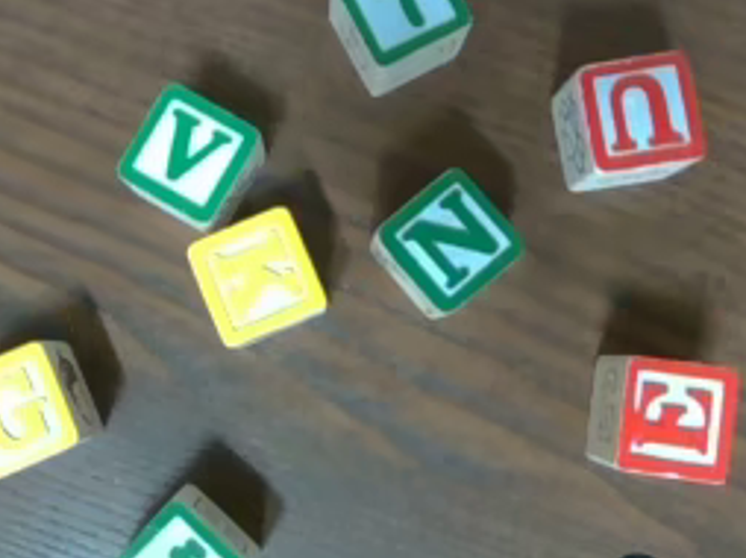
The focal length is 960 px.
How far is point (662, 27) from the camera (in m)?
0.287
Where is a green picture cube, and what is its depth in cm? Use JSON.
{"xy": [192, 157], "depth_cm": 26.1}
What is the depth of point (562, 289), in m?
0.282
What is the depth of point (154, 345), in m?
0.287
